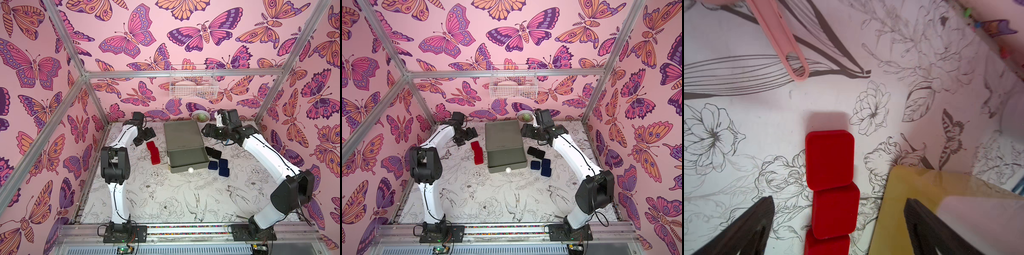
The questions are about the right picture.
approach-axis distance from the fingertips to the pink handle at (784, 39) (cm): 9.6
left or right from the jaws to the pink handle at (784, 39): left
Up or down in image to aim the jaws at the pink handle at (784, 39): up
